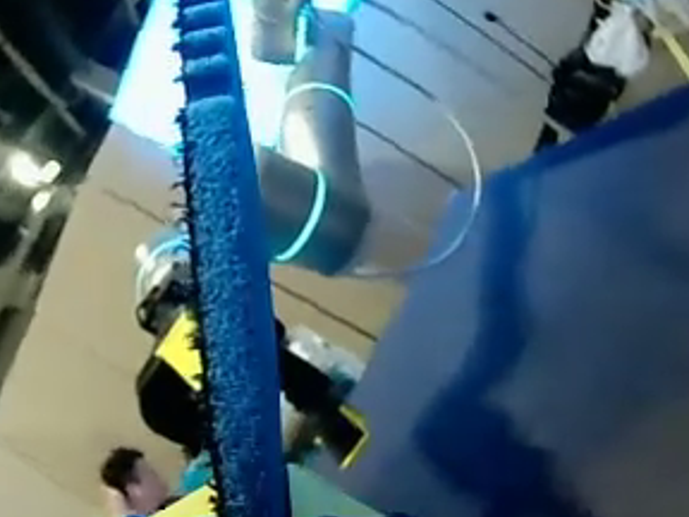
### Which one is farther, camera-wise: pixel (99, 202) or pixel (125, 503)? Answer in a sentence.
Between pixel (125, 503) and pixel (99, 202), the one that lies farther from the camera is pixel (99, 202).

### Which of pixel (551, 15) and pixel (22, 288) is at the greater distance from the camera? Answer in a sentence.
Looking at pixel (551, 15) and pixel (22, 288), the one further back is pixel (22, 288).

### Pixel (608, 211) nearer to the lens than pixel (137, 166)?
Yes

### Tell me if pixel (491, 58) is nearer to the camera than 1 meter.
No

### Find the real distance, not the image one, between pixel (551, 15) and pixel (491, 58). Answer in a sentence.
From pixel (551, 15) to pixel (491, 58) it is 0.51 meters.

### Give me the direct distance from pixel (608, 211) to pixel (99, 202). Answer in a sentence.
The direct distance between pixel (608, 211) and pixel (99, 202) works out to 2.14 meters.

